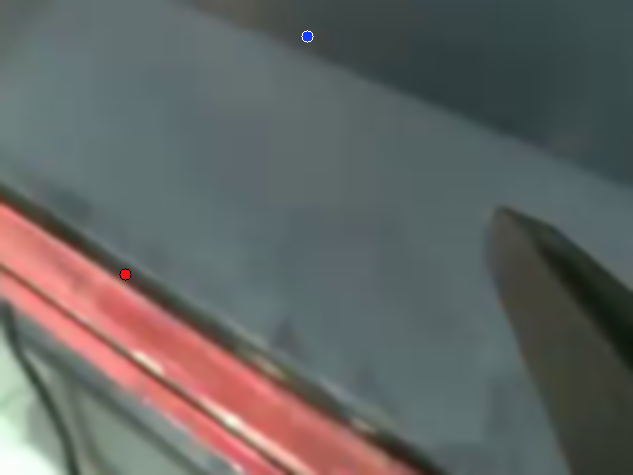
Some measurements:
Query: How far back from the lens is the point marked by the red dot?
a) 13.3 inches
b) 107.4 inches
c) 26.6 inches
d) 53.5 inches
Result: a
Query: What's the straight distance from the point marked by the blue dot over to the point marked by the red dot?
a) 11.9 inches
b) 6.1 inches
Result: b
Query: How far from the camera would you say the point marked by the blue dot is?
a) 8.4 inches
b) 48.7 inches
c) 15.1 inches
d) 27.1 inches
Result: c
